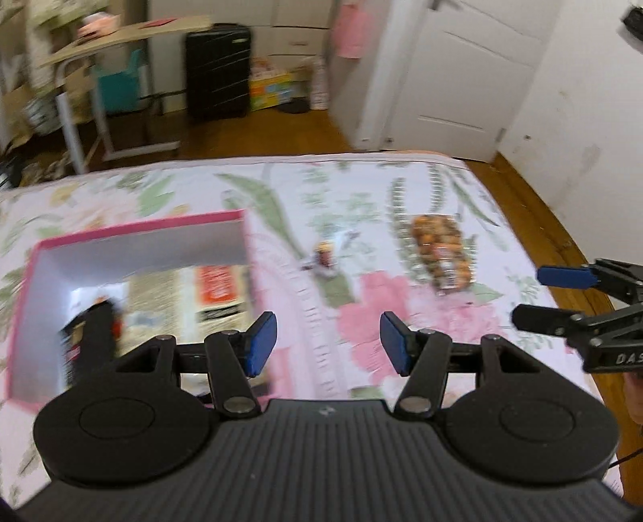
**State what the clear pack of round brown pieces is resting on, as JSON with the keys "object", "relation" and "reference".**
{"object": "clear pack of round brown pieces", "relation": "on", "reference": "floral cloth"}

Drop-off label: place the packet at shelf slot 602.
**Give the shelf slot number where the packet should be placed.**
Shelf slot 602

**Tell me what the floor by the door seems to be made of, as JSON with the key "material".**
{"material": "wood"}

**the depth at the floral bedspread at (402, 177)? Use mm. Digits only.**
591

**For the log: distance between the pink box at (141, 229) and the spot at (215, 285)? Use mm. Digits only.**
112

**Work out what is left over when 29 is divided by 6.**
Dividing 29 by 6 leaves a remainder of 5.

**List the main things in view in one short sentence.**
In view are a pink-rimmed box holding packets, two packets on a floral cloth, a black suitcase, a small table, a white door and black grippers with blue tips.

